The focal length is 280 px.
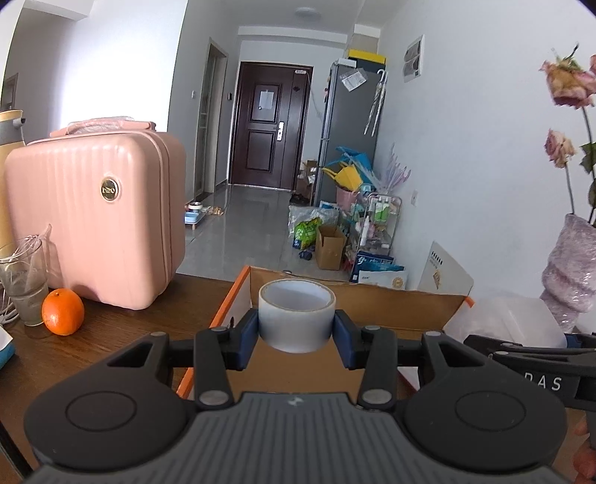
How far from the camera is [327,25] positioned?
2943 millimetres

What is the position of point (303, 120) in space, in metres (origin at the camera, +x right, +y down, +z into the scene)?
(0.112, -2.008, 4.060)

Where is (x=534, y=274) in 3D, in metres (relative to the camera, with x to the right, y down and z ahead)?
(0.706, 0.078, 0.599)

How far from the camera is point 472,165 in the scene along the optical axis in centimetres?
98.6

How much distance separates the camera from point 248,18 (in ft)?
9.52

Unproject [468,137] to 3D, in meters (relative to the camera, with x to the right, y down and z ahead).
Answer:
(0.775, -0.499, 1.009)

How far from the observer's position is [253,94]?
3896 mm

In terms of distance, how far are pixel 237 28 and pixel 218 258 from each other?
3.52 m

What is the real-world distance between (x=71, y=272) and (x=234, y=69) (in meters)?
4.35

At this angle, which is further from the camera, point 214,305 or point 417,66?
point 417,66

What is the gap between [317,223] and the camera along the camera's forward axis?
250.0 cm

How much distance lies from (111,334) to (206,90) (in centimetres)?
356.4

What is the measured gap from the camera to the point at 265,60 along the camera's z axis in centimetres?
362.7

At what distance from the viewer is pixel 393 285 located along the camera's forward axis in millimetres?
1532

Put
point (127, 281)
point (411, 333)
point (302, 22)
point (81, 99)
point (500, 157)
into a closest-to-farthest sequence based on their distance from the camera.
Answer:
point (127, 281)
point (411, 333)
point (500, 157)
point (81, 99)
point (302, 22)

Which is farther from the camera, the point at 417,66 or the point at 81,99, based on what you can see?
the point at 81,99

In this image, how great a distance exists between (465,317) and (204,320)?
0.36 m

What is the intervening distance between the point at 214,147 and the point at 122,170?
361.7 cm

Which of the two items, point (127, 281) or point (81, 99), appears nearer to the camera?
point (127, 281)

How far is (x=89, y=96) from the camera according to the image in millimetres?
1924

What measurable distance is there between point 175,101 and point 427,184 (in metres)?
2.24

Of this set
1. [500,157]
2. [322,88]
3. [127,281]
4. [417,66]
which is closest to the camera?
[127,281]

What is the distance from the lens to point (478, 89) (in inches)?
34.76
